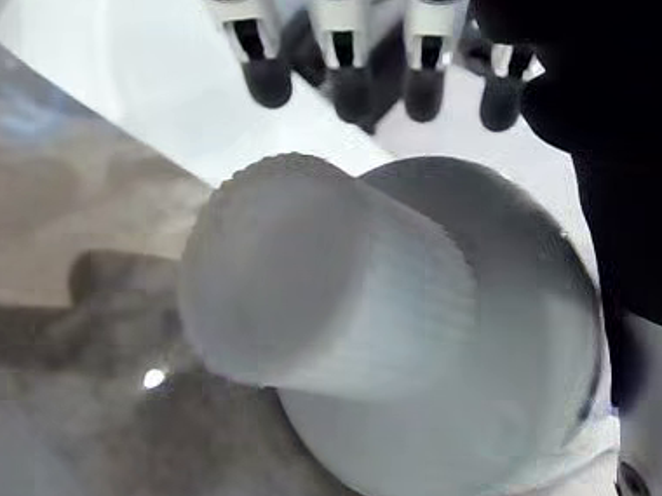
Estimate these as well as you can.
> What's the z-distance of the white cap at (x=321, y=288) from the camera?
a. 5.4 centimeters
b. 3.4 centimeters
a.
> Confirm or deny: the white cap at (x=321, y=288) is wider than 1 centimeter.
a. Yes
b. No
a.
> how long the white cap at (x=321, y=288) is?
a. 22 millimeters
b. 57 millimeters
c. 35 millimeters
c.
